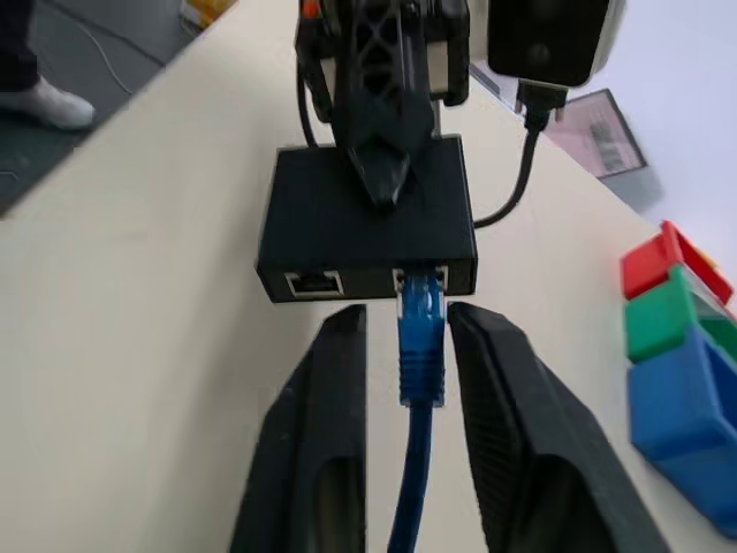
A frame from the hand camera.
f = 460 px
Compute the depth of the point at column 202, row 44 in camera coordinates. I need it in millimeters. 366 millimeters, roughly.
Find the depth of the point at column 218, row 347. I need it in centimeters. Its depth is about 23.3 centimeters.
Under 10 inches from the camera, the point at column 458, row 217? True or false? true
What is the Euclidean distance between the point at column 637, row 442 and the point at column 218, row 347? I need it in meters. ~0.378 meters
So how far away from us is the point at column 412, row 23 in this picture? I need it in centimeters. 13.1 centimeters.
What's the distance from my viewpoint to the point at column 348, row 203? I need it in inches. Looks like 4.8 inches.
